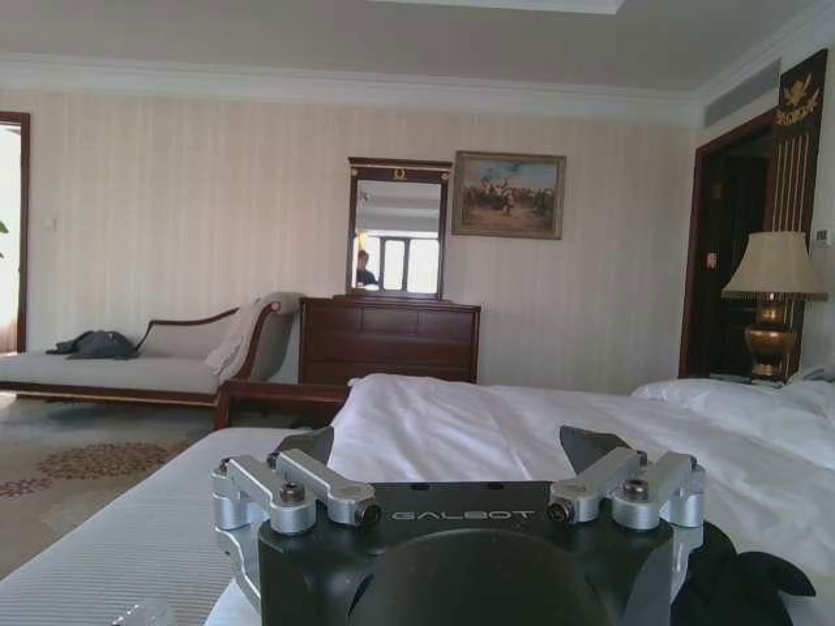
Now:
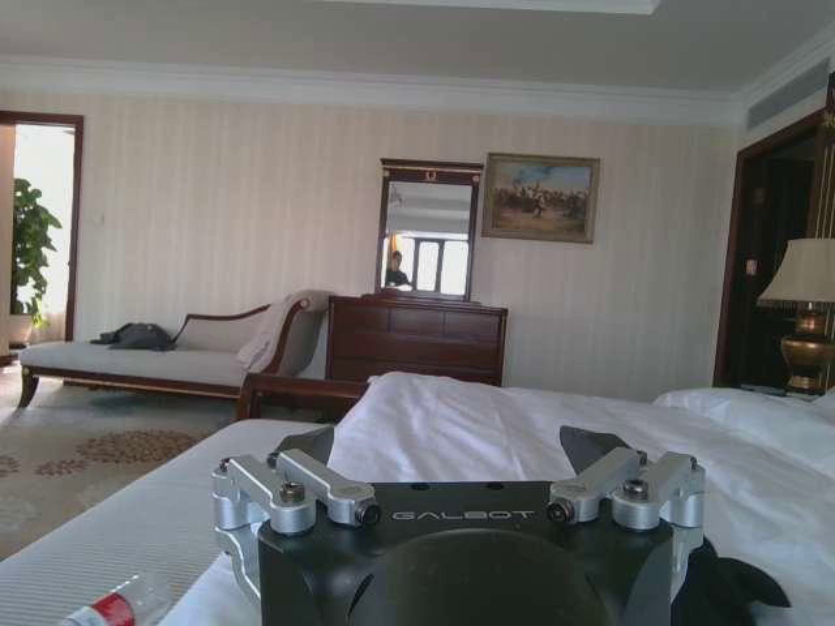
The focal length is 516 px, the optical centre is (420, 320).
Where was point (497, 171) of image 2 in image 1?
[466, 169]
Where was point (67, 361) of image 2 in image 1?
[21, 374]
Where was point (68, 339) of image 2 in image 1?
[21, 350]
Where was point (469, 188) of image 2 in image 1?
[438, 186]
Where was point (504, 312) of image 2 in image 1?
[477, 310]
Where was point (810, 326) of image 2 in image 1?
[772, 316]
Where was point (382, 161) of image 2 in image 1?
[350, 159]
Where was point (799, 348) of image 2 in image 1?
[762, 337]
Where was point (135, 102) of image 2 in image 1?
[87, 99]
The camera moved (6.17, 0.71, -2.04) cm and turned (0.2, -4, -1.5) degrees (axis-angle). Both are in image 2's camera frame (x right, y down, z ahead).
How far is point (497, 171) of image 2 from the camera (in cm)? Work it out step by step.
Match in image 1: (466, 169)
Lens distortion: small
With the camera's turn undone = (466, 169) rotated by (-0.2, 4, 1.5) degrees = (506, 171)
Parallax in x = 506 − 497 = 9 px, too small to triangulate
Estimated depth ≈ 375.5 cm
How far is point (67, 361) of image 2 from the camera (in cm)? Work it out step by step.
Match in image 1: (21, 374)
Lens distortion: small
With the camera's turn undone = (21, 374) rotated by (-0.2, 4, 1.5) degrees = (74, 364)
Parallax in x = 74 − 67 = 7 px, too small to triangulate
Estimated depth ≈ 323.4 cm
